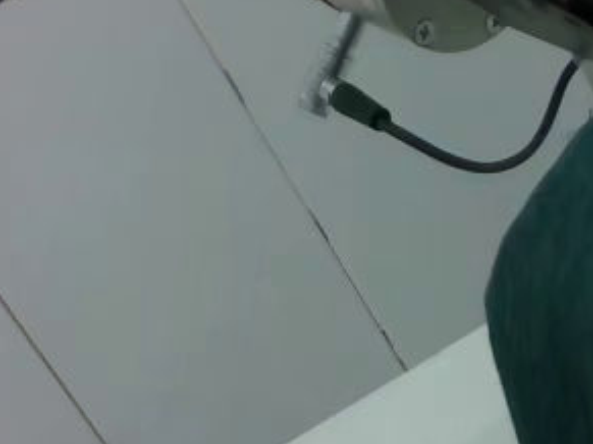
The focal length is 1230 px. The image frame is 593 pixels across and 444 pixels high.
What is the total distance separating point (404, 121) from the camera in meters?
1.428

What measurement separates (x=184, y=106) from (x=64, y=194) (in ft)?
0.577

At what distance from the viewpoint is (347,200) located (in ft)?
4.787

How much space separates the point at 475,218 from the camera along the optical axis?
144.2 centimetres

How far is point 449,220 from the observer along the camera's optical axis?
4.750 feet

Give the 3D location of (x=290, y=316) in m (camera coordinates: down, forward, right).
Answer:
(0.114, 1.493, -0.008)

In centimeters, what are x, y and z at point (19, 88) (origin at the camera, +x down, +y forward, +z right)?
(-15.0, 147.1, -31.3)

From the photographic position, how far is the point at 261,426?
4.988ft

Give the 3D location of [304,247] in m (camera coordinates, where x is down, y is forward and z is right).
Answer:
(0.030, 1.476, 0.009)

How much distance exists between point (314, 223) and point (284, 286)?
0.086m

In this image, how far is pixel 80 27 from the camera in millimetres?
1454

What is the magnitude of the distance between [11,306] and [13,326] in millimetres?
25

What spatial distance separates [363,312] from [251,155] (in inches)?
9.01

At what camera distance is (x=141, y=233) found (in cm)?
148.8

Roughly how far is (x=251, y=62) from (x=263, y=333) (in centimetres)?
32.1

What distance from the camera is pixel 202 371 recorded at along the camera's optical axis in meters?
1.511

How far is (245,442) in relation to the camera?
1525mm

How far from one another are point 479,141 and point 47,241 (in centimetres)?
52.0
